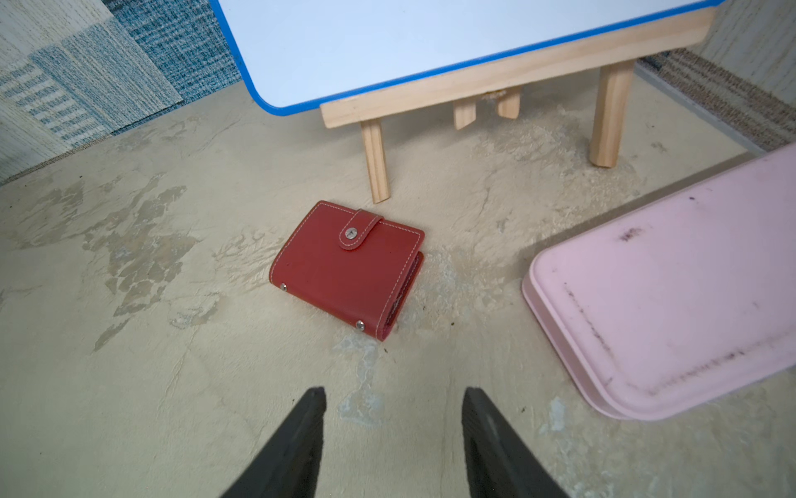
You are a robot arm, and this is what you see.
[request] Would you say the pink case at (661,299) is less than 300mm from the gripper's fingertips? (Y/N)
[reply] Y
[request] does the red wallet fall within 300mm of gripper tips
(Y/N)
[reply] Y
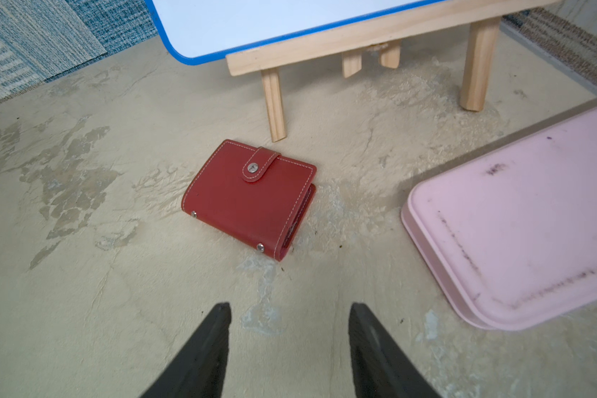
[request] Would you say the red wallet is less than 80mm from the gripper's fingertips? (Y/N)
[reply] N
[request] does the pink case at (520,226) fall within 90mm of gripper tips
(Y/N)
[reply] N
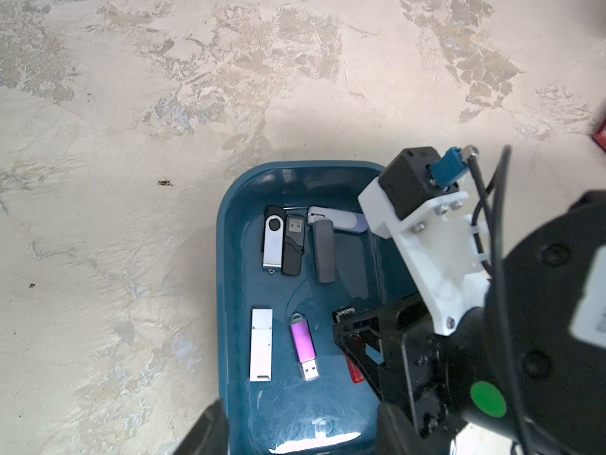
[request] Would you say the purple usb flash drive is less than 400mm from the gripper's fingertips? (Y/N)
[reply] Y
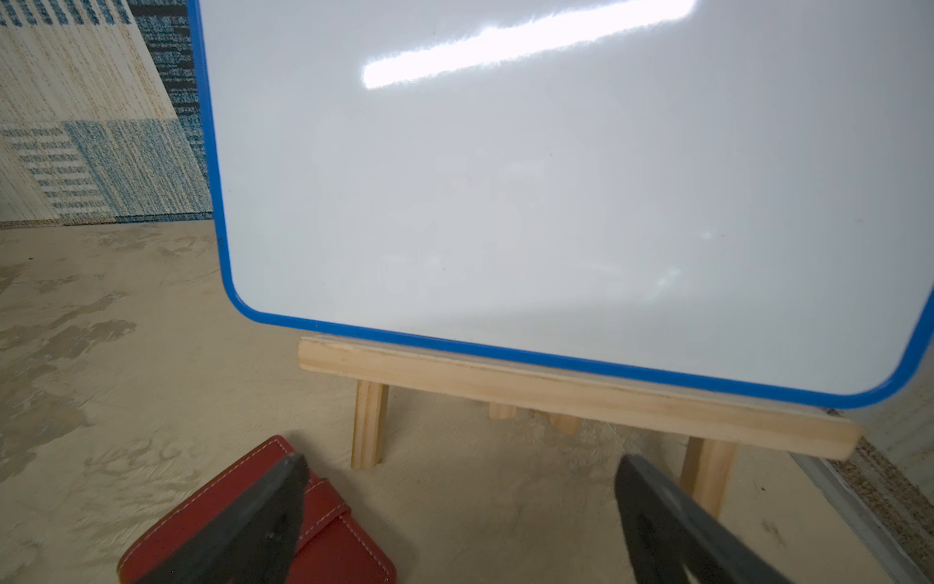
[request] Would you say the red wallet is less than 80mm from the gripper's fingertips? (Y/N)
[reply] N
